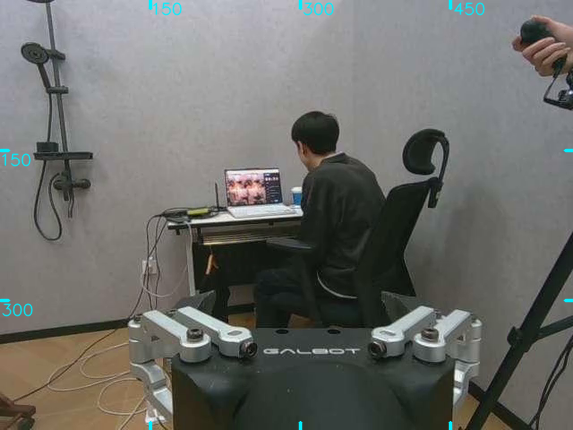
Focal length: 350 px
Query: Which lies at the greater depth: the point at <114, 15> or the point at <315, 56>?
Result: The point at <315, 56>, I'd say.
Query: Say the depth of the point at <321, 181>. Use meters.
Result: It's about 1.34 m away.
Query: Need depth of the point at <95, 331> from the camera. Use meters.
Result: The depth is 2.23 m.
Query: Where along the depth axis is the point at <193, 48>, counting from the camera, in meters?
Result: Maybe 2.13 m.
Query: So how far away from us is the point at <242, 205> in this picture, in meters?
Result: That's 2.12 m.
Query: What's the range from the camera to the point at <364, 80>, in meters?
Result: It's 2.25 m away.
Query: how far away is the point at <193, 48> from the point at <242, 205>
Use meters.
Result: About 1.01 m, straight-line.
